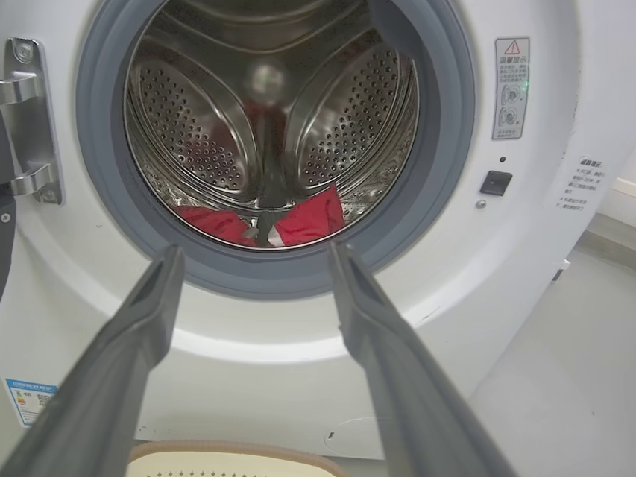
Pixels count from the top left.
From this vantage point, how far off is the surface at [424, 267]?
41.4 centimetres.
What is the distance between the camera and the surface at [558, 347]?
The depth is 97.2 centimetres.
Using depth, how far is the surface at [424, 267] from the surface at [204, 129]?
Roughly 49.6 centimetres in a straight line.
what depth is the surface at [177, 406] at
That's 47.1 centimetres.
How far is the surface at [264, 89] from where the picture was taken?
Its depth is about 66.2 centimetres.
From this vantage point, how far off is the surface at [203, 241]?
Estimated at 44.2 centimetres.
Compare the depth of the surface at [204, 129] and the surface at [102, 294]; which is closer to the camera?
The surface at [102, 294], it seems.
